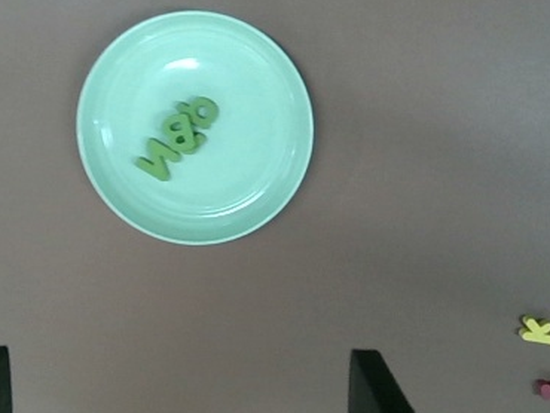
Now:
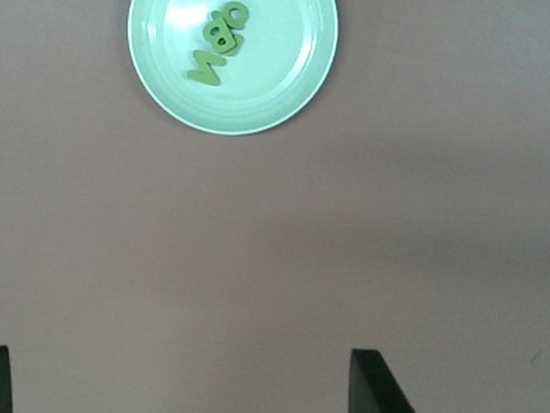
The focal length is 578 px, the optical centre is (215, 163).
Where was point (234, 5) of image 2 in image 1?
[203, 101]
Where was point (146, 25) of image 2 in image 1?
[100, 104]
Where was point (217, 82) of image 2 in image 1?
[168, 178]
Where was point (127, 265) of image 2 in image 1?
[28, 338]
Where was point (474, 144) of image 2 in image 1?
[423, 307]
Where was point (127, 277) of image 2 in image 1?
[26, 350]
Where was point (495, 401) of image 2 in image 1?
out of view
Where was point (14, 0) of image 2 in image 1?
out of view
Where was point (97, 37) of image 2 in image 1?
[47, 96]
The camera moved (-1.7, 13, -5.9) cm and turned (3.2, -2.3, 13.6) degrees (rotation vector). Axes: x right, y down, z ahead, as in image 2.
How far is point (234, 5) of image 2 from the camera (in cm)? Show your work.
Same point in image 1: (203, 101)
Lens distortion: small
Without the rotation = (203, 101) rotated by (-3.2, 2.3, -13.6) degrees = (216, 135)
Parallax in y = 135 - 5 = 130 px
Pixels from centre = 135 - 163 = -28 px
Depth = (focal length * move down - pixels from centre * move ahead) / parallax = (578 * 13 - (-28) * (-5.9)) / 130 = (7514 - 165.2) / 130 = 7348.8 / 130 = 56.5 cm
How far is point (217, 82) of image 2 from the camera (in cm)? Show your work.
Same point in image 1: (168, 178)
Lens distortion: small
Without the rotation = (168, 178) rotated by (-3.2, 2.3, -13.6) degrees = (200, 218)
Parallax in y = 218 - 82 = 136 px
Pixels from centre = 218 - 163 = 55 px
Depth = (focal length * move down - pixels from centre * move ahead) / parallax = (578 * 13 - 55 * (-5.9)) / 136 = (7514 - (-324.5)) / 136 = 7838.5 / 136 = 57.6 cm
